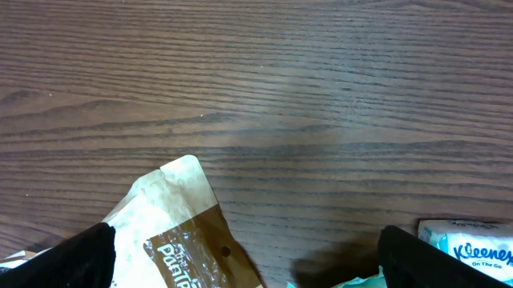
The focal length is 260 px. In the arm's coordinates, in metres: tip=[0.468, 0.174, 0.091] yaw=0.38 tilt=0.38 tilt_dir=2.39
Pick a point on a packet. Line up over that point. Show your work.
Packet: at (179, 251)
Going straight down, the gripper lands at: (276, 180)
Offset right in the image ≈ -0.067 m
Offset up in the image ≈ -0.051 m
Image right, in the arm's axes = (cos(yaw), sin(yaw)) = (cos(0.38), sin(0.38)) = (0.929, 0.371)
Image up, in the arm's axes = (-sin(yaw), cos(yaw)) = (-0.371, 0.929)
Move = offset right × image right + offset up × image up = -0.067 × (0.929, 0.371) + (-0.051) × (-0.371, 0.929) = (-0.043, -0.072) m
Goal = tip + move = (0.468, 0.174) + (-0.043, -0.072) = (0.425, 0.102) m
Length of the move = √((-0.043)² + (-0.072)²) = 0.084 m
Lined up before moving (within 0.02 m)? 0.084 ≥ 0.02, so no
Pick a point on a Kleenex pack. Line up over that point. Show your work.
Kleenex pack: at (474, 241)
Going straight down, the gripper lands at: (276, 180)
Offset right in the image ≈ 0.113 m
Offset up in the image ≈ -0.024 m
Image right, in the arm's axes = (cos(yaw), sin(yaw)) = (cos(0.38), sin(0.38)) = (0.929, 0.371)
Image up, in the arm's axes = (-sin(yaw), cos(yaw)) = (-0.371, 0.929)
Move = offset right × image right + offset up × image up = 0.113 × (0.929, 0.371) + (-0.024) × (-0.371, 0.929) = (0.114, 0.020) m
Goal = tip + move = (0.468, 0.174) + (0.114, 0.020) = (0.582, 0.194) m
Length of the move = √(0.114² + 0.020²) = 0.116 m
Lined up before moving (within 0.02 m)? 0.116 ≥ 0.02, so no
